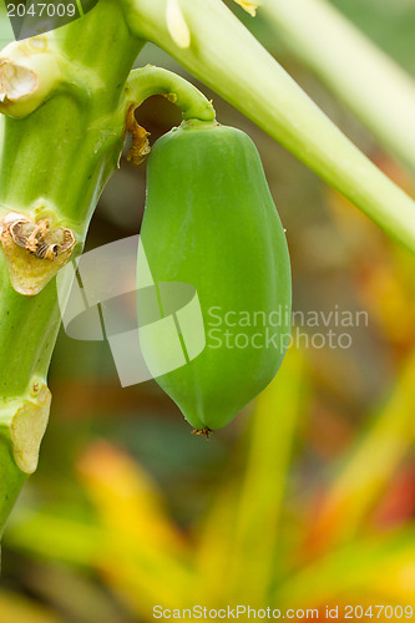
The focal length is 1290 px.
Query: Across, is the unripe papaya near (x=221, y=267) bigger than 0.1 metres? Reply YES or NO.
Result: NO
Query: For my lab report, what is the width of the papaya stem near (x=170, y=90)?
Result: Approximately 0.012 metres
Query: Estimate depth: the papaya stem near (x=170, y=90).
Result: Approximately 0.630 metres
Query: how far away is the unripe papaya near (x=221, y=267) from the papaya stem near (x=170, y=90)
Result: Approximately 0.090 metres
